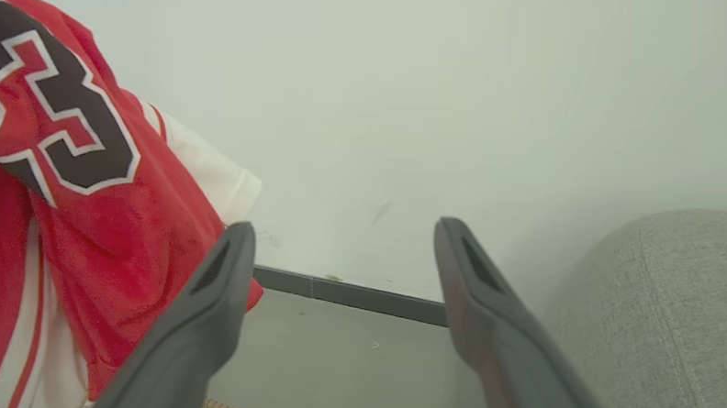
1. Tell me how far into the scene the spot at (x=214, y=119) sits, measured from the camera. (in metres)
The camera is 0.566 metres from the spot at (x=214, y=119).
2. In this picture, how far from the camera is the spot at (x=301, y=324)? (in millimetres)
Estimated at 683 millimetres.
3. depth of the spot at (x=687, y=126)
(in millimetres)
It's about 438 millimetres away.
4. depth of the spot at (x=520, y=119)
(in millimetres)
The depth is 474 millimetres.
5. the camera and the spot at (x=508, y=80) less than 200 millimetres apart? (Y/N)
N
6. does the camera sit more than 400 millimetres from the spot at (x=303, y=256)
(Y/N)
Y
